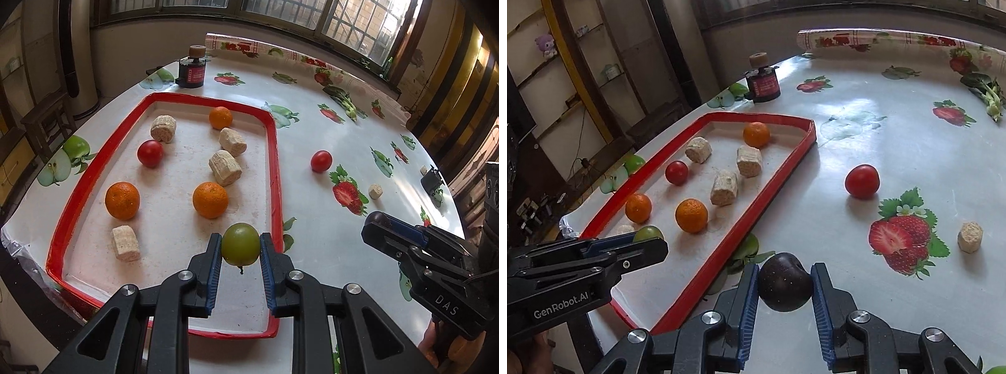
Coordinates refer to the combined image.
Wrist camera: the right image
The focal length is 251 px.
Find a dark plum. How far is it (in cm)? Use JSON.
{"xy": [785, 283], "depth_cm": 10.6}
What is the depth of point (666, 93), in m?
1.851
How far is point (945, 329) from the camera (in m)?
0.138
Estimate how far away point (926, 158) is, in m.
0.256
